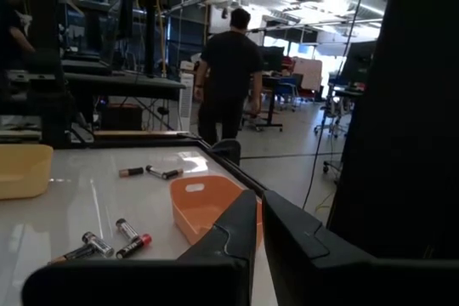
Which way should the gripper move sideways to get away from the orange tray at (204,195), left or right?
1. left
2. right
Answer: 2
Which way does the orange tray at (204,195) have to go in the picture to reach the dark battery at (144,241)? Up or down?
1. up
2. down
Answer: 2
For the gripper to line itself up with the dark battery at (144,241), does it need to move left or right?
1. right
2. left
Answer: 2
